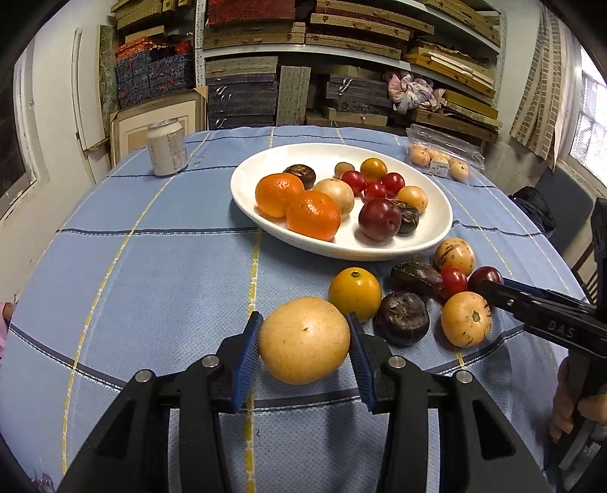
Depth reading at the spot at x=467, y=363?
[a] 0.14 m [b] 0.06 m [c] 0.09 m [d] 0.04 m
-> [a]
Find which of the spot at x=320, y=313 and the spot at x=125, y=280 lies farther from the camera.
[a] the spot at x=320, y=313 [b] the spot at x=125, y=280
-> [b]
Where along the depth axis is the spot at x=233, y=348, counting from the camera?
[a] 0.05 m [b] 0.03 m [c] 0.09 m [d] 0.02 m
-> [c]
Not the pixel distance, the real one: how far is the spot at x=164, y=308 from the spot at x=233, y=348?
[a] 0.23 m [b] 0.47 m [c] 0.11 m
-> [c]
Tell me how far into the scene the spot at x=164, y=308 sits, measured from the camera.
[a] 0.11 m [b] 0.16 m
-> [b]
